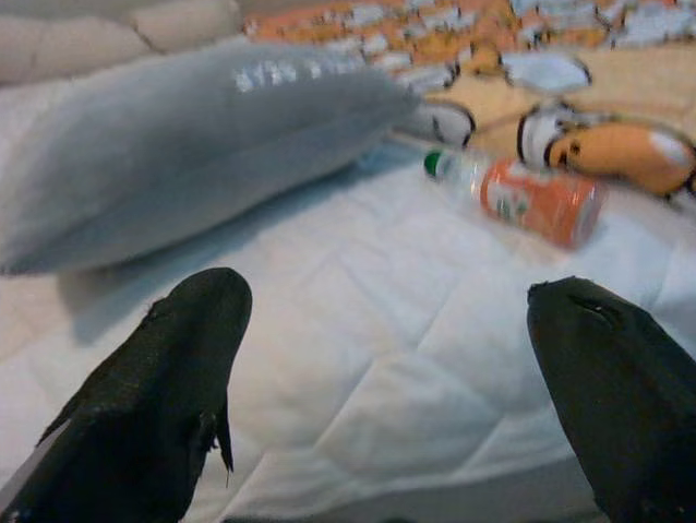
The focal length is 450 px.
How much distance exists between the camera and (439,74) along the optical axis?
0.55m

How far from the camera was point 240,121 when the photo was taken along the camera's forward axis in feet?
1.31

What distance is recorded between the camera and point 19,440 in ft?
1.11

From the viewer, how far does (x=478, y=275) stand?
0.39 m

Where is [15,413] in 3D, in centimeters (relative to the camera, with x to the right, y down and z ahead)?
(-26.2, 12.0, 35.6)

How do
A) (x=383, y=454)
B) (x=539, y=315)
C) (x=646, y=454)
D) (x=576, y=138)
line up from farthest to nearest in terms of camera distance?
(x=576, y=138), (x=383, y=454), (x=539, y=315), (x=646, y=454)

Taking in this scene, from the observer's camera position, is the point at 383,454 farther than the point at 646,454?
Yes

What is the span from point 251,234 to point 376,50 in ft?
1.82

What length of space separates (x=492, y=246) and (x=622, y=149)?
14.8 cm

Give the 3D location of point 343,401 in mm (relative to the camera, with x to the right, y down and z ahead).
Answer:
(-4, 108, 346)

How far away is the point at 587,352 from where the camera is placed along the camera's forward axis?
0.08m

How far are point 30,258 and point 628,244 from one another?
474 millimetres

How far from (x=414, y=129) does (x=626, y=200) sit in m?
0.25

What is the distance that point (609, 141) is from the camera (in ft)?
1.35

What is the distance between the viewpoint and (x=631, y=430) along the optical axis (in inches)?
2.69

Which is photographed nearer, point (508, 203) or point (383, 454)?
point (383, 454)

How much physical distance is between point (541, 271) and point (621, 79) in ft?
1.02

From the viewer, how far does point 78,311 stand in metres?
0.43

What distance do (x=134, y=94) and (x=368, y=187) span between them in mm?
243

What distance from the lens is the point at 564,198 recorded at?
0.37m

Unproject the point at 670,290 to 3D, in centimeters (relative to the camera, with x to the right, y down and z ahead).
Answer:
(25.8, 2.4, 35.6)

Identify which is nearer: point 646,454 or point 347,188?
point 646,454

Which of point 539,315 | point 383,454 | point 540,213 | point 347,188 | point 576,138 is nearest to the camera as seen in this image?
point 539,315
